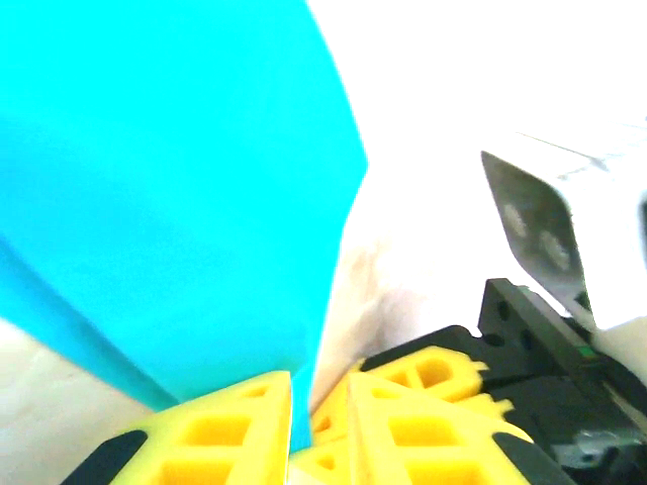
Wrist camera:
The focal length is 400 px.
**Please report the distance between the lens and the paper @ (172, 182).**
around 7.3 cm

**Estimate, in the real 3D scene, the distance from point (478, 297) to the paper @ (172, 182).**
around 20.7 cm

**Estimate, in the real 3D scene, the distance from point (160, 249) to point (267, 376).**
around 3.5 cm

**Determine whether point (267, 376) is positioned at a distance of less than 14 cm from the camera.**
yep

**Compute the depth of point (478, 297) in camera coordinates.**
around 23.4 cm

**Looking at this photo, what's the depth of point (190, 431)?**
around 6.8 cm

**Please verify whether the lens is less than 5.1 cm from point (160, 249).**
nope

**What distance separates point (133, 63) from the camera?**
around 6.4 cm

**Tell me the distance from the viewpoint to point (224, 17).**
around 7.7 cm

